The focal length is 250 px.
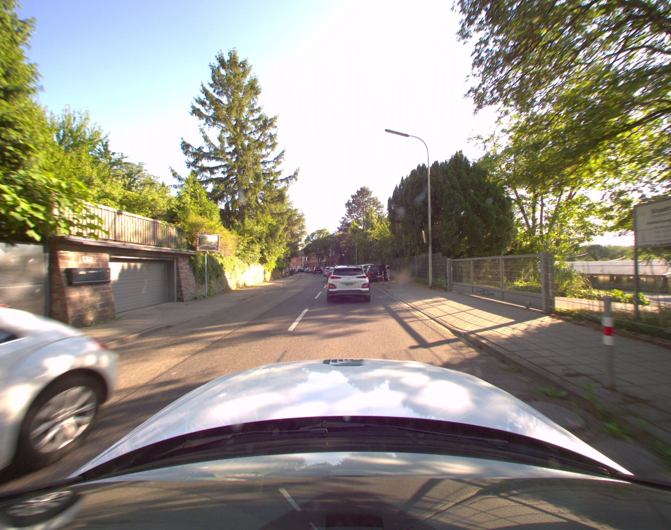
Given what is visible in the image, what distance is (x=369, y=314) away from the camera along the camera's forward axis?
7.77m

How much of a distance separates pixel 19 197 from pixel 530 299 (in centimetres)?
1211

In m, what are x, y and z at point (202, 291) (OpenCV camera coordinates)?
(-7.32, 1.47, 13.30)

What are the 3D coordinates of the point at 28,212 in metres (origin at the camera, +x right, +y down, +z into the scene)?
(-6.53, -1.05, 5.27)

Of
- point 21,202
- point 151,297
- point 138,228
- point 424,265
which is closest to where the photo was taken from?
point 21,202

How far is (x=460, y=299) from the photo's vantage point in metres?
9.73

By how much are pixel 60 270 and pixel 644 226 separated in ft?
44.0

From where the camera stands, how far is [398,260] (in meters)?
22.3

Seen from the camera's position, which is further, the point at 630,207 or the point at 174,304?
the point at 174,304

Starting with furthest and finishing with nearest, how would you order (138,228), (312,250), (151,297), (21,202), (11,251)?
(312,250) → (151,297) → (138,228) → (11,251) → (21,202)

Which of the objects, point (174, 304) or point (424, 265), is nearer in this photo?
point (174, 304)

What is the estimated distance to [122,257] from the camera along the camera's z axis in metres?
8.67

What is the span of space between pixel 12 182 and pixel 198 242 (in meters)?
7.46

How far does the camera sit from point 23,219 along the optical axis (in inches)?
204

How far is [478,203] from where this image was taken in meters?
14.0

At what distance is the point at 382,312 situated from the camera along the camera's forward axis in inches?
316

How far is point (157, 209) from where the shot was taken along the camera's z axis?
1327cm

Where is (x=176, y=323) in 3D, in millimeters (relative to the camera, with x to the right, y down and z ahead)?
(-4980, 1796, 7650)

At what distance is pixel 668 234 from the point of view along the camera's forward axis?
12.8ft

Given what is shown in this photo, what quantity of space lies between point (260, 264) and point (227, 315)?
1758cm

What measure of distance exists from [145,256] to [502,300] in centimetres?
1296

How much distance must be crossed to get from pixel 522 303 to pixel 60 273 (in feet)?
41.8

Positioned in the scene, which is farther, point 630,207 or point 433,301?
point 433,301
